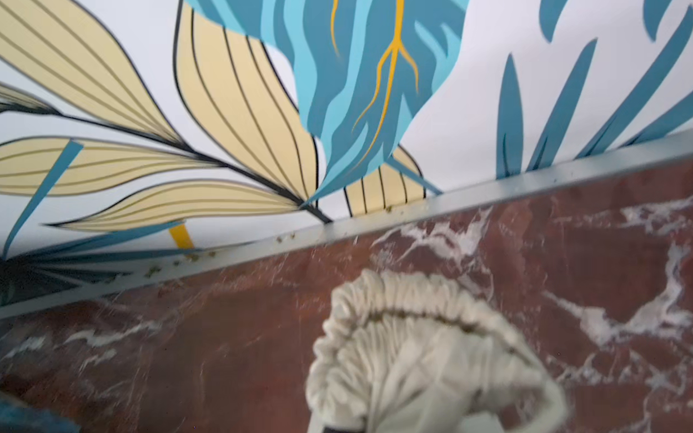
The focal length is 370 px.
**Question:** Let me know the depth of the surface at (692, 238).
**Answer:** 22.5 cm

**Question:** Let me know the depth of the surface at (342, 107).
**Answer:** 28.0 cm

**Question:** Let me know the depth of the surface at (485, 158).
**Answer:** 31.2 cm

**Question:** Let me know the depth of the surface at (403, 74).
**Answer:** 25.7 cm

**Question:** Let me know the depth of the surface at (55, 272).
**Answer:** 45.8 cm

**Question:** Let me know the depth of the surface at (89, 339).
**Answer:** 39.5 cm

